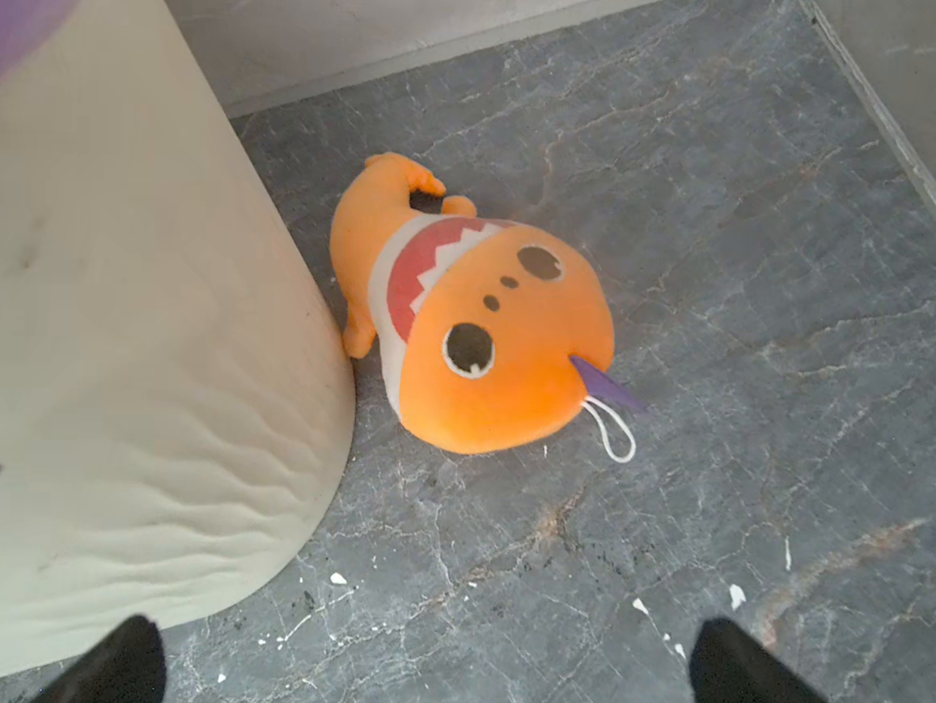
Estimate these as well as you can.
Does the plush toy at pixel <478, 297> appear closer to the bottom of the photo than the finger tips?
No.

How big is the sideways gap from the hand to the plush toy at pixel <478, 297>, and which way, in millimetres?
Right by 24 millimetres.

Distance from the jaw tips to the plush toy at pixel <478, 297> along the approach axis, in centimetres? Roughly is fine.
16 centimetres.

